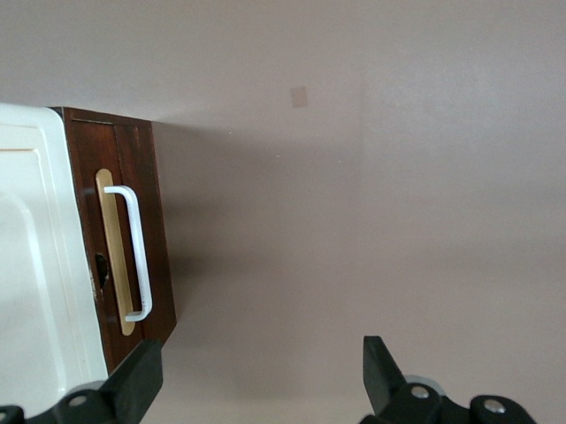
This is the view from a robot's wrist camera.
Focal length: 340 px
What distance separates pixel x=408, y=105 from the camera (cm)? Format: JSON
Answer: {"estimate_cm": 50.8}
Of pixel x=32, y=233 and pixel x=359, y=124, which sits deeper in the scene? Format: JSON
Answer: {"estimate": "pixel x=359, y=124"}
How far is pixel x=179, y=118 from where the picture was taken (cm)? Format: JSON
Answer: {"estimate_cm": 52.2}
Camera-to-pixel x=19, y=102 range (cm)? Format: JSON
Answer: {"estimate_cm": 52.3}
How far does the camera sit from pixel x=149, y=231 (cm)? Format: JSON
Answer: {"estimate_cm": 50.5}
Tell me the distance from the viewpoint to pixel x=439, y=58. (Unit: cm) Format: JSON
Answer: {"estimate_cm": 49.2}
